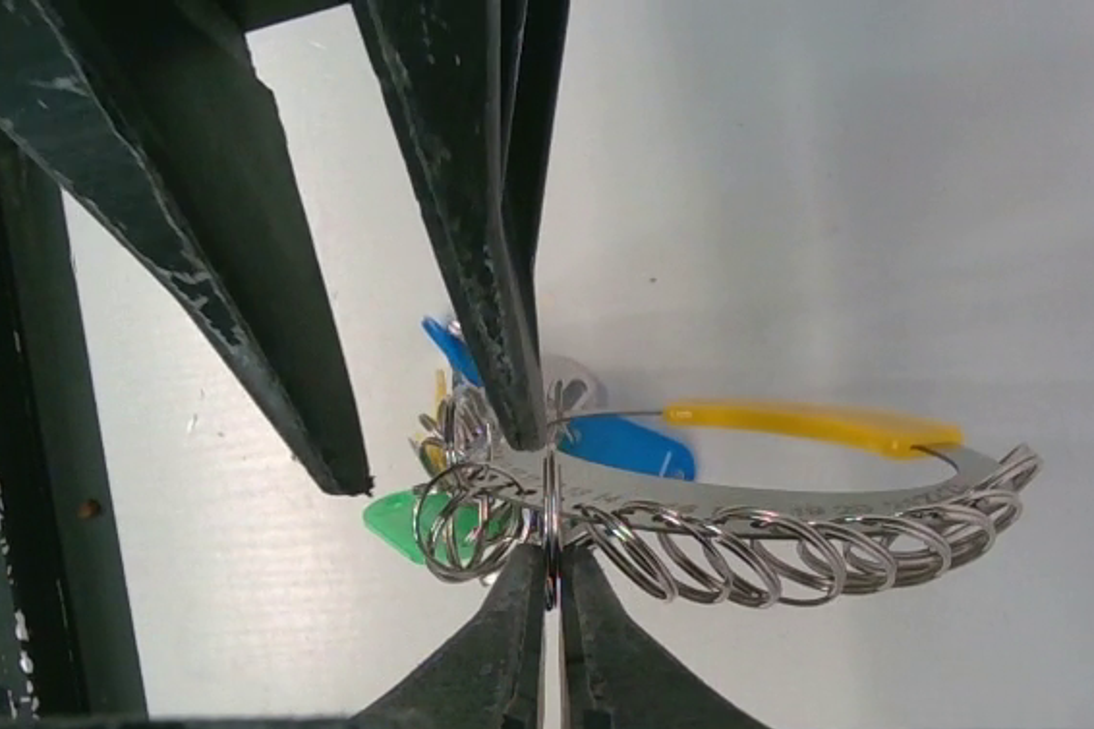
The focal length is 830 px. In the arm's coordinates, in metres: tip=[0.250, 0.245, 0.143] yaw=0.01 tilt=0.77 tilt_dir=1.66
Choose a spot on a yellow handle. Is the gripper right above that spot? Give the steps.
Yellow handle: pixel (888, 434)
Spot straight below the gripper: (585, 466)
Offset right in the picture ~ 0.100 m
Offset up in the picture ~ 0.011 m
Picture right, in the arm's axes = (cos(yaw), sin(yaw)) = (cos(0.01), sin(0.01)) = (1.000, 0.010)
Picture up, in the arm's axes = (-sin(yaw), cos(yaw)) = (-0.010, 1.000)
Move = offset right * picture right + offset up * picture up = 0.100 * (1.000, 0.010) + 0.011 * (-0.010, 1.000) = (0.100, 0.012) m
New position = tip + move = (0.250, 0.245) + (0.100, 0.012) = (0.350, 0.257) m
Distance to move = sqrt(0.100**2 + 0.012**2) = 0.101 m
Lined up (within 0.02 m)? 0.101 >= 0.02, so no
